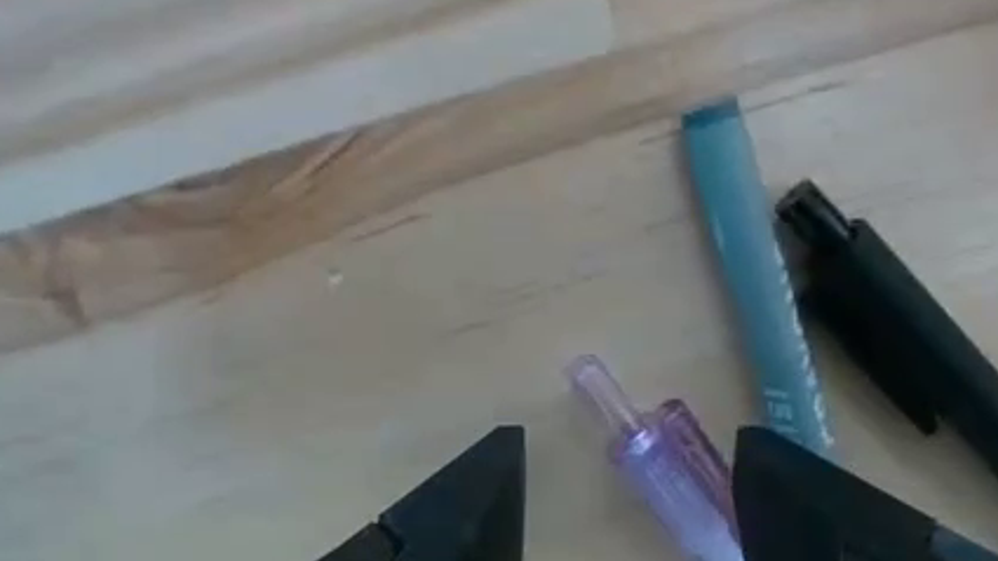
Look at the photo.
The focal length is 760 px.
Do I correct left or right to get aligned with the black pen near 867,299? The answer is right.
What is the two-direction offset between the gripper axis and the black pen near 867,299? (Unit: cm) Shift 3.2 centimeters to the right and 2.3 centimeters up.
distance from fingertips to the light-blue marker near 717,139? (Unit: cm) 4.7 centimeters away.
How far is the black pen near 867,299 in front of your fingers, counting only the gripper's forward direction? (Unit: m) About 0.007 meters along the axis.
